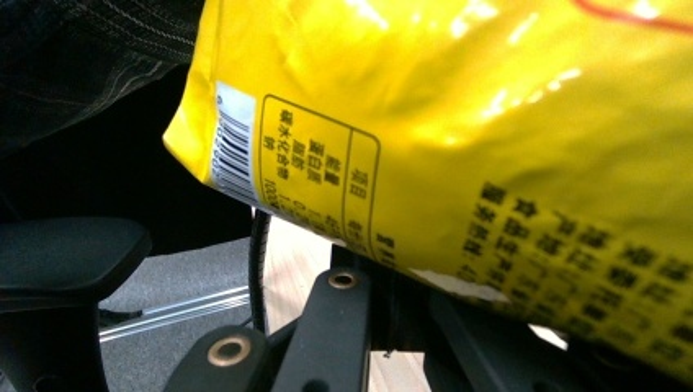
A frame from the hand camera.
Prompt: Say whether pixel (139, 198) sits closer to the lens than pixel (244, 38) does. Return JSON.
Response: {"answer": false}

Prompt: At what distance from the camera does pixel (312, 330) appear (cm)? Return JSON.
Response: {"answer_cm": 6.0}

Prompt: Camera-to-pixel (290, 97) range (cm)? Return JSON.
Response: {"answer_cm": 6.3}

